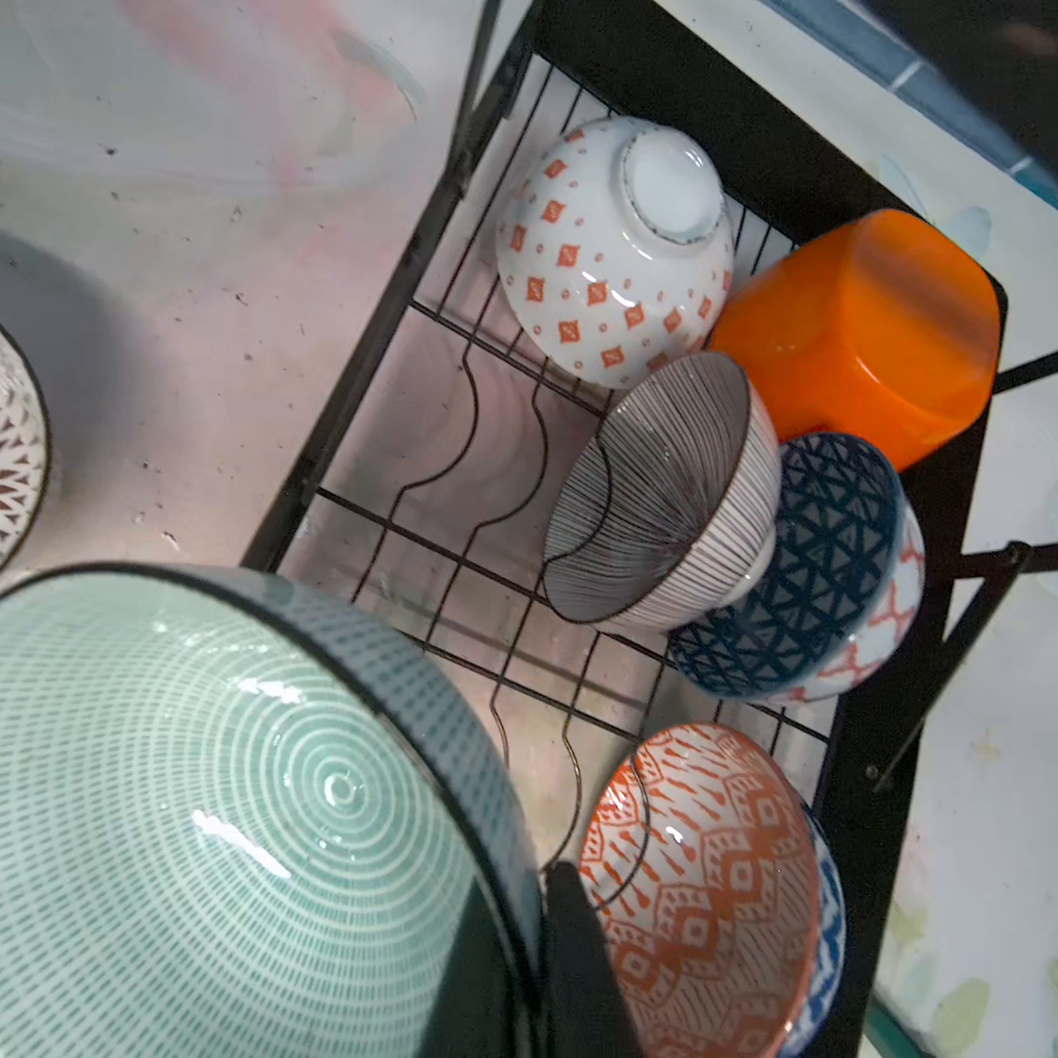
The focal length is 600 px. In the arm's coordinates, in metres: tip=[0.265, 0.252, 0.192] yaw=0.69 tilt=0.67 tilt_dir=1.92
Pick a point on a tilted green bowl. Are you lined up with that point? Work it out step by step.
Tilted green bowl: pixel (207, 804)
Going straight down, the gripper lands at: (406, 739)
Error right in the picture ≈ -0.055 m
Error up in the picture ≈ 0.005 m, after correcting for the viewing angle (in raw pixels, the point is below the landing spot)
Picture right, in the arm's axes = (cos(yaw), sin(yaw)) = (cos(0.69), sin(0.69)) = (0.771, 0.637)
Picture up, in the arm's axes = (-sin(yaw), cos(yaw)) = (-0.637, 0.771)
Move = error right × picture right + error up × picture up = -0.055 × (0.771, 0.637) + 0.005 × (-0.637, 0.771) = (-0.046, -0.031) m
New position = tip + move = (0.265, 0.252) + (-0.046, -0.031) = (0.219, 0.221) m
Distance to move = √((-0.046)² + (-0.031)²) = 0.055 m
Lined up (within 0.02 m)? 0.055 ≥ 0.02, so no
